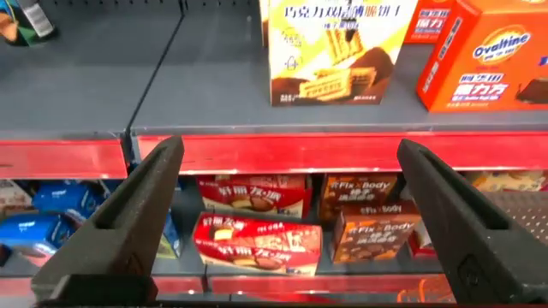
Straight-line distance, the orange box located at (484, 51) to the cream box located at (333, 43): 13 cm.
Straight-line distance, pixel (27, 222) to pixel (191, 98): 36 cm.
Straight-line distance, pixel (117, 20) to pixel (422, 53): 48 cm.
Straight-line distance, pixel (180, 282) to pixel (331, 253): 32 cm.
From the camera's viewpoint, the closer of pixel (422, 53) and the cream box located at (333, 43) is the cream box located at (333, 43).
